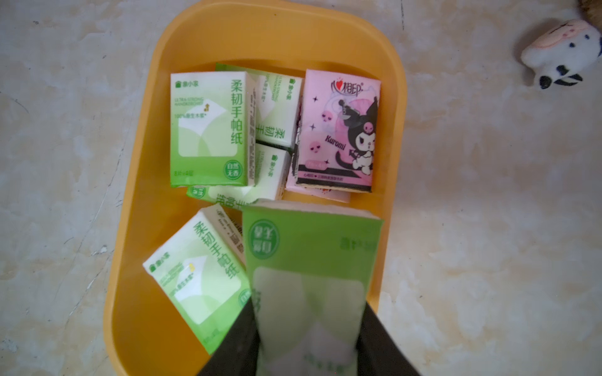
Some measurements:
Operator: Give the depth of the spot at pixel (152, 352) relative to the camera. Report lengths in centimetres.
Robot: I'd say 14.3 centimetres.
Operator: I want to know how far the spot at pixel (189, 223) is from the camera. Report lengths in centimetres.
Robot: The camera is 14.0 centimetres from the spot at pixel (189, 223).
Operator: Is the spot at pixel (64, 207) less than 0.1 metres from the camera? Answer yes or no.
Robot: No.
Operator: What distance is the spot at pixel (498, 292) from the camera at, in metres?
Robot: Depth: 0.192 metres.
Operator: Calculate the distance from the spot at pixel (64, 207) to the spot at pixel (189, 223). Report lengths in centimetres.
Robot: roughly 17.0 centimetres
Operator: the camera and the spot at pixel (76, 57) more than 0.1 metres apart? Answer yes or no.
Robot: Yes.
